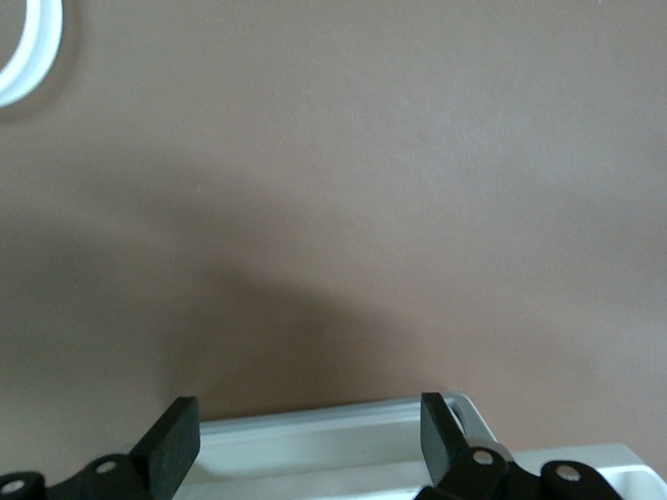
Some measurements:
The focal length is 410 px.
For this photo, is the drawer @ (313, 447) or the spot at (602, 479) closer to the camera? the spot at (602, 479)
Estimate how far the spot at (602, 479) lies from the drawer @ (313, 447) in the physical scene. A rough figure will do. 29 cm
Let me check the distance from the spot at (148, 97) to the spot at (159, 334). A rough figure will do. 20 cm
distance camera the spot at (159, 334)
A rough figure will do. 35 cm
